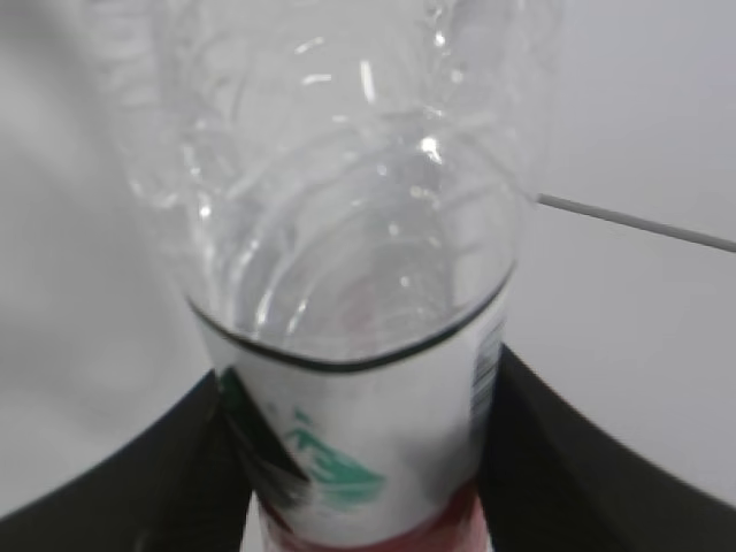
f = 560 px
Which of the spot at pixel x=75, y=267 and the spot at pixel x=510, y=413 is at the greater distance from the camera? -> the spot at pixel x=75, y=267
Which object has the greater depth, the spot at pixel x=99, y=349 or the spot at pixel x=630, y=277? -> the spot at pixel x=630, y=277
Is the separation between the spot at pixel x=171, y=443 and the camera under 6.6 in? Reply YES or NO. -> YES
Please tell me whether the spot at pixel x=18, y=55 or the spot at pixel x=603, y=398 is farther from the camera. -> the spot at pixel x=603, y=398
